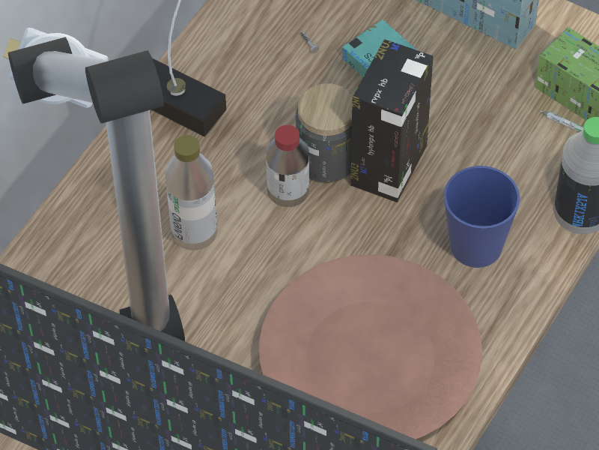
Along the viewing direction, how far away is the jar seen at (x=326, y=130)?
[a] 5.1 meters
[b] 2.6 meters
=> [b]
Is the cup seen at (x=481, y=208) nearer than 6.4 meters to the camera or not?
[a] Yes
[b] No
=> [a]
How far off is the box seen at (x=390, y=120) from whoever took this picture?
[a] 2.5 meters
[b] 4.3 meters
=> [a]
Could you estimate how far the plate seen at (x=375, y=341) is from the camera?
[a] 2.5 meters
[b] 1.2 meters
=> [a]
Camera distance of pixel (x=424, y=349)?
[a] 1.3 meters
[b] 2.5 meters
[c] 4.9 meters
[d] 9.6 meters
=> [b]
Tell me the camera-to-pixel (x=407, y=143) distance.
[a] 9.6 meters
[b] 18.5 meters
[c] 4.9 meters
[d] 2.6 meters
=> [d]
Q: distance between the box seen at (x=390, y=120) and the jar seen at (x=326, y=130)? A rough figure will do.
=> 0.1 meters
